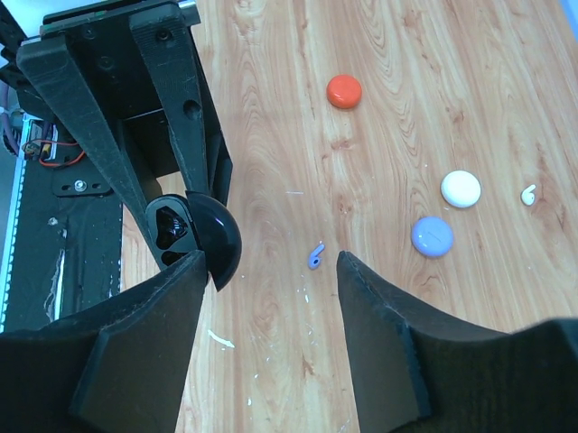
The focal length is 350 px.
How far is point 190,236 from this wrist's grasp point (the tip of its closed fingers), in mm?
39

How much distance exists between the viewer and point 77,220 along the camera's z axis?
0.414m

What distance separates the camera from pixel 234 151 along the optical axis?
0.462 m

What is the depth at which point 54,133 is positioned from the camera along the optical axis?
1.471 feet

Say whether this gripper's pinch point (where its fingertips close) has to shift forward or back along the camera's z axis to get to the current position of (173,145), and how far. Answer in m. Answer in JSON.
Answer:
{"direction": "forward", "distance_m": 0.022}

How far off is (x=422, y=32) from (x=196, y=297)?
0.586 meters

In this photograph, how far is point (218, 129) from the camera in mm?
210

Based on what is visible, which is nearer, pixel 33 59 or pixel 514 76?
pixel 33 59

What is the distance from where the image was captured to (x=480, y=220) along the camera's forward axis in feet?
1.504

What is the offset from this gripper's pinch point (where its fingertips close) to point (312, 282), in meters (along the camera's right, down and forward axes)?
(0.037, 0.062, 0.267)

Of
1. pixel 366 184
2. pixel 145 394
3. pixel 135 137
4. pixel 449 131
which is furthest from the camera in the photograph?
pixel 449 131

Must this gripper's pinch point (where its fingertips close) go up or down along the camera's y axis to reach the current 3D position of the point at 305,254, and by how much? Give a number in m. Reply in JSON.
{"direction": "down", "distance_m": 0.030}

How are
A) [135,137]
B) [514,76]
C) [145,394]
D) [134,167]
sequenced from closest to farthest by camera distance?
[145,394] → [134,167] → [135,137] → [514,76]

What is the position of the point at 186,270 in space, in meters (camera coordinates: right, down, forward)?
(-0.034, 0.019, 0.121)

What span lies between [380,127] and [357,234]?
0.161 metres

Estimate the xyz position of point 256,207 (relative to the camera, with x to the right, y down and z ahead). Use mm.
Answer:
(-37, -8, 440)

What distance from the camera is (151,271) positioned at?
40.6 cm

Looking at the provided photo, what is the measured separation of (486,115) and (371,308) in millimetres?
529

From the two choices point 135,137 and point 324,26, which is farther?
point 324,26

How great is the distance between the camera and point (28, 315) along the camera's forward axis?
1.238 ft

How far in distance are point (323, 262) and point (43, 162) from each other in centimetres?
36.5

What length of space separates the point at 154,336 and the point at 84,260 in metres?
0.368

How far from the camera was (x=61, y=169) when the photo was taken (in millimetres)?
428

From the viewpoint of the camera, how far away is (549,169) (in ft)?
1.615

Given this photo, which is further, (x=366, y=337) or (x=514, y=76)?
(x=514, y=76)

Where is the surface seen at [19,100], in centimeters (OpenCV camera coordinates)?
(-26.2, -11.2, 34.1)

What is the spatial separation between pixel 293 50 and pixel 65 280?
432mm
